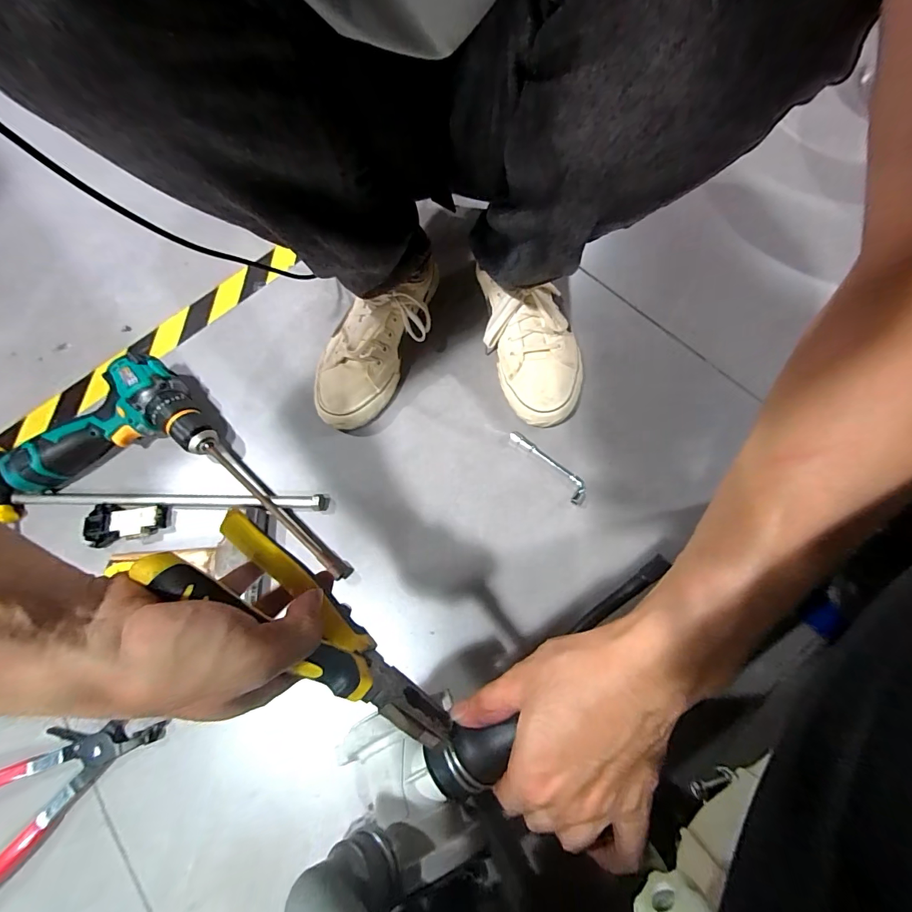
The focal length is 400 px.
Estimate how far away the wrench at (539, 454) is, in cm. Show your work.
Edges: (512, 432), (583, 503)
Actual size across the view ≈ 11.9 cm
Size in the image = sqrt((583 - 512)^2 + (503 - 432)^2) = 100 px
Depth = focal length * actual size / size in the image = 400 * 11.9 / 100 = 47.6 cm
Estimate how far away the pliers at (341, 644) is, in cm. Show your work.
Edges: (137, 558), (450, 736)
Actual size across the view ≈ 21.1 cm
Size in the image = sqrt((450 - 137)^2 + (736 - 558)^2) = 360 px
Depth = focal length * actual size / size in the image = 400 * 21.1 / 360 = 23.4 cm
